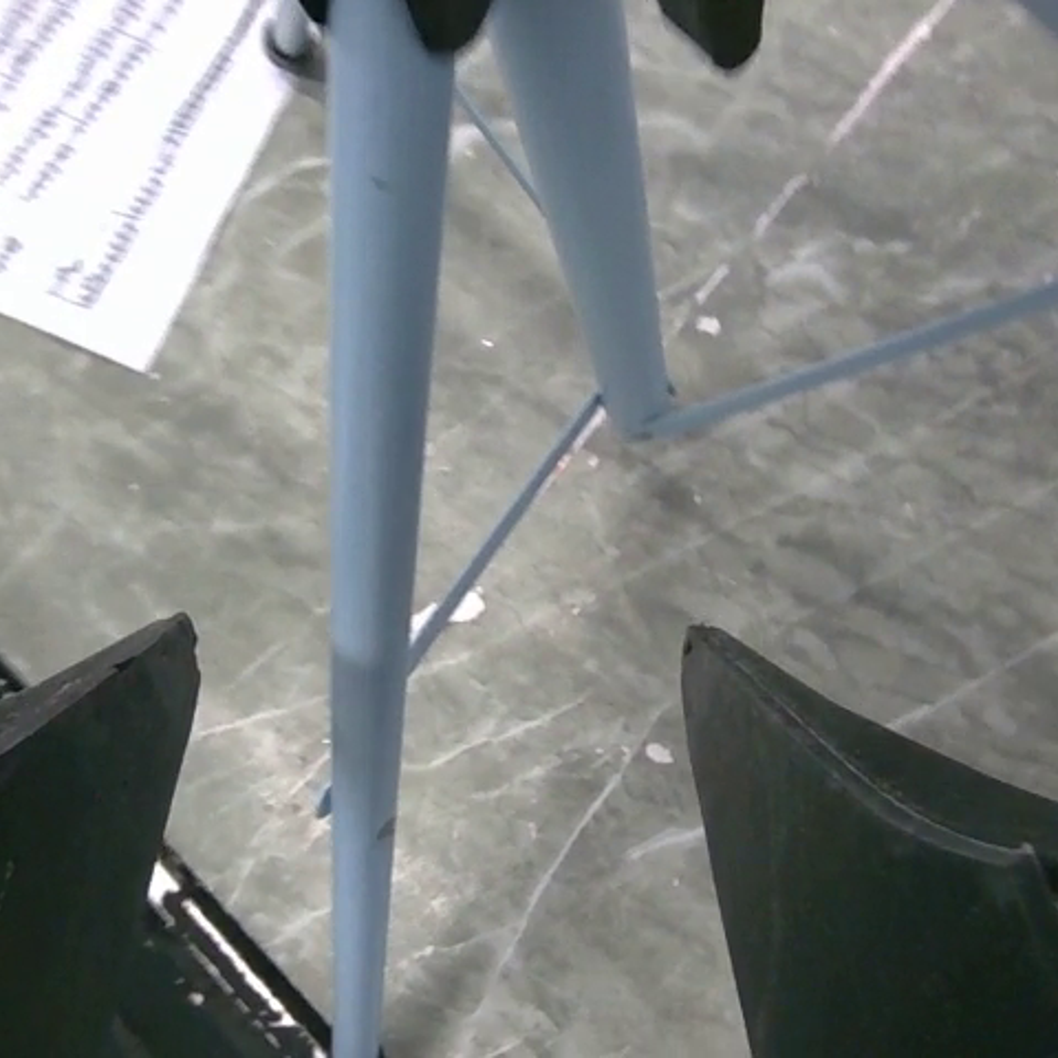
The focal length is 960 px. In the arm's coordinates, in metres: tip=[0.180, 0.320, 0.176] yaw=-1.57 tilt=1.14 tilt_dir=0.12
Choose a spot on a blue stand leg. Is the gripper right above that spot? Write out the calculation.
Blue stand leg: at (393, 82)
Spot straight below the gripper: (591, 712)
Error right in the image ≈ 0.013 m (measured parallel to the ground, though from here the point appears left of the landing spot)
Error up in the image ≈ 0.051 m
Image right, in the arm's axes = (cos(yaw), sin(yaw)) = (cos(-1.57), sin(-1.57)) = (0.001, -1.000)
Image up, in the arm's axes = (-sin(yaw), cos(yaw)) = (1.000, 0.001)
Move = error right × image right + error up × image up = 0.013 × (0.001, -1.000) + 0.051 × (1.000, 0.001) = (0.051, -0.013) m
Target = tip + move = (0.180, 0.320) + (0.051, -0.013) = (0.231, 0.307) m
Distance to move = √(0.051² + (-0.013)²) = 0.053 m
Lined up (within 0.02 m)? 0.053 ≥ 0.02, so no
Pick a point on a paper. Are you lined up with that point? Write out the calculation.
Paper: at (36, 142)
Spot straight below the gripper: (591, 712)
Error right in the image ≈ -0.231 m
Error up in the image ≈ 0.244 m
Image right, in the arm's axes = (cos(yaw), sin(yaw)) = (cos(-1.57), sin(-1.57)) = (0.001, -1.000)
Image up, in the arm's axes = (-sin(yaw), cos(yaw)) = (1.000, 0.001)
Move = error right × image right + error up × image up = -0.231 × (0.001, -1.000) + 0.244 × (1.000, 0.001) = (0.244, 0.231) m
Target = tip + move = (0.180, 0.320) + (0.244, 0.231) = (0.424, 0.551) m
Distance to move = √(0.244² + 0.231²) = 0.336 m
Lined up (within 0.02 m)? 0.336 ≥ 0.02, so no
